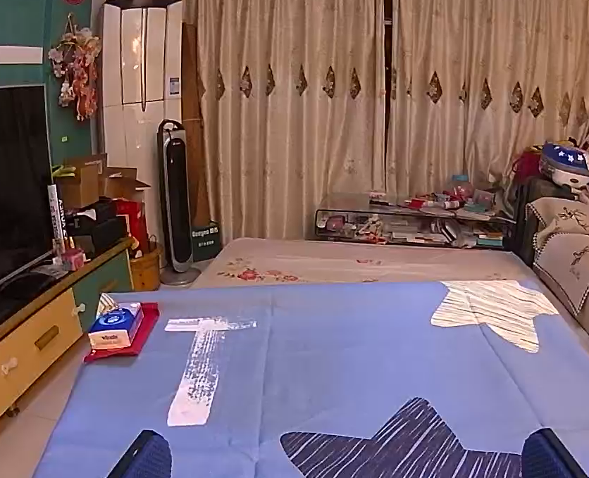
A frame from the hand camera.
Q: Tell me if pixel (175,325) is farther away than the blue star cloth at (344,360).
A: Yes
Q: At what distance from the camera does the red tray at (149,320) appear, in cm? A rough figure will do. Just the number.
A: 53
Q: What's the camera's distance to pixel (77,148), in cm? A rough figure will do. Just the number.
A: 238
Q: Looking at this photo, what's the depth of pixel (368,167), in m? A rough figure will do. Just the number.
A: 2.98
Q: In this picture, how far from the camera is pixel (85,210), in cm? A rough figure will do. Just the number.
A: 200
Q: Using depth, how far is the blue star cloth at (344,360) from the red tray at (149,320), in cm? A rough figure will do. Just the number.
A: 26
